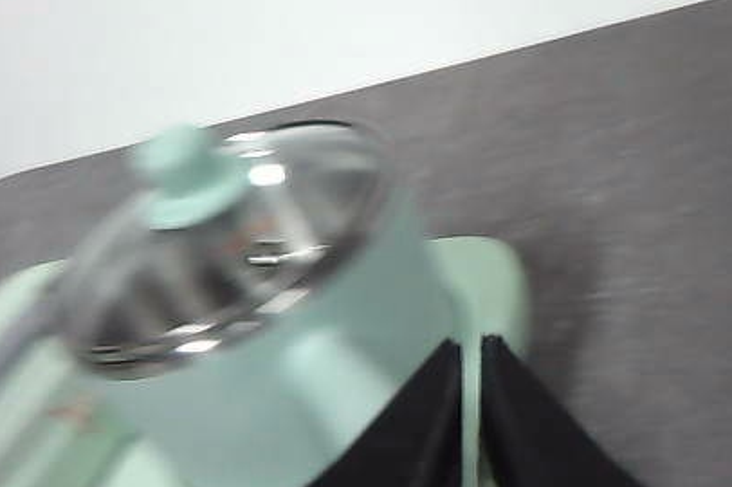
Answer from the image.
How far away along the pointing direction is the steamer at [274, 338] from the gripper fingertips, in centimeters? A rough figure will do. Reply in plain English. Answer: That'd be 14 cm.
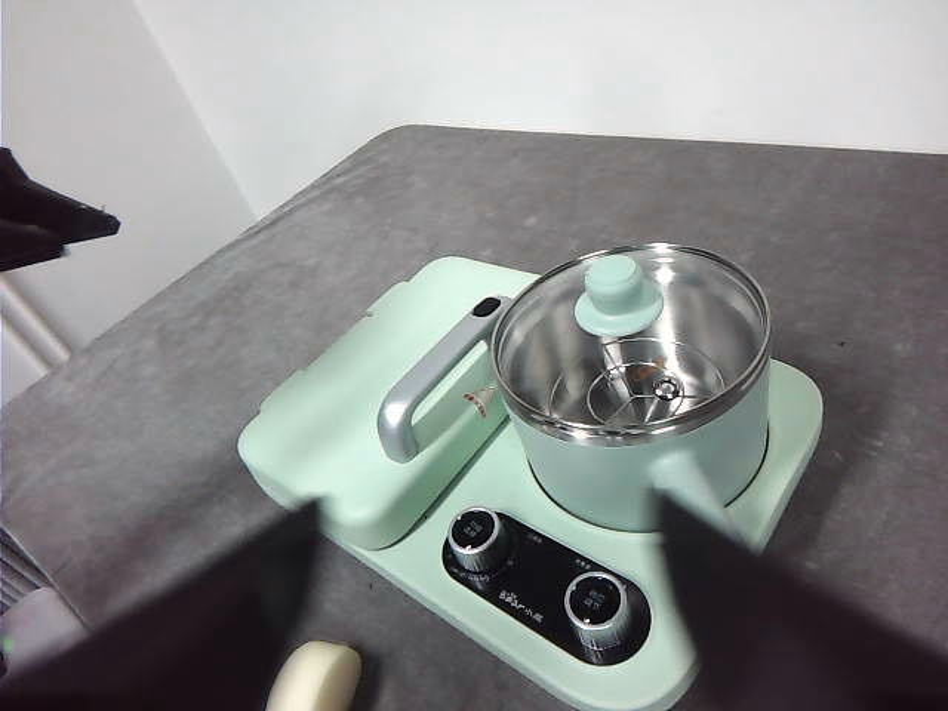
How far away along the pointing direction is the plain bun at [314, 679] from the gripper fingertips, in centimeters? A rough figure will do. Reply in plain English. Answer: That'd be 19 cm.
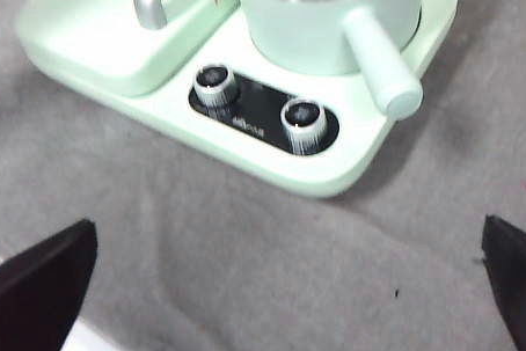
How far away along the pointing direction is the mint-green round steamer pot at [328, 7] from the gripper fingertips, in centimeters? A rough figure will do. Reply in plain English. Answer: That'd be 27 cm.
